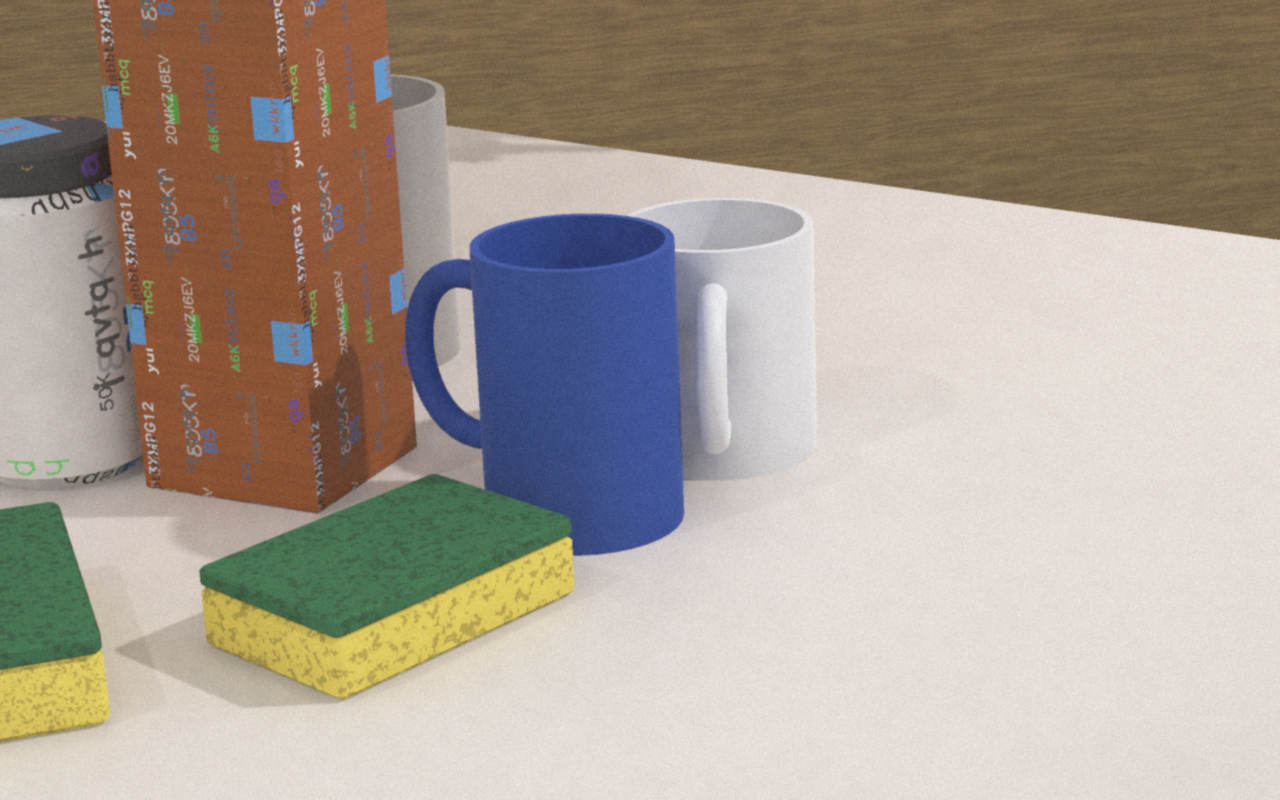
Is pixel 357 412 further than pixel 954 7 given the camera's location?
No

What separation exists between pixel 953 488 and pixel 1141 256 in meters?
0.287

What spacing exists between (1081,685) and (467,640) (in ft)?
0.608

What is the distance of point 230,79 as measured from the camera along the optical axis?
860mm

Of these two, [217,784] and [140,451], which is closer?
[217,784]

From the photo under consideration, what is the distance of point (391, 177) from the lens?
92.1 cm

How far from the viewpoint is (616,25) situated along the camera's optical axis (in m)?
3.555

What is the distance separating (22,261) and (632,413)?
0.223 metres

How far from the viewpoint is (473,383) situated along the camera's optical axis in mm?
1026

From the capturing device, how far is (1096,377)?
39.54 inches

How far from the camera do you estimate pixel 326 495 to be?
90.6 centimetres

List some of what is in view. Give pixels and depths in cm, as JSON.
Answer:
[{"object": "mug", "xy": [743, 334], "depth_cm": 90.2}]

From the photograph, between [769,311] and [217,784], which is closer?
[217,784]

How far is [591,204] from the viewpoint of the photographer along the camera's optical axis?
4.150 feet

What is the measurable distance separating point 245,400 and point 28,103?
2.603 metres

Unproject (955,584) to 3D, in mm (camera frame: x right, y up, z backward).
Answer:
(100, -58, -827)

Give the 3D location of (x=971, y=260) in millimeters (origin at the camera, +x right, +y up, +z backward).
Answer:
(146, 62, -1154)

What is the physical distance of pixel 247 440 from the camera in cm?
90.6
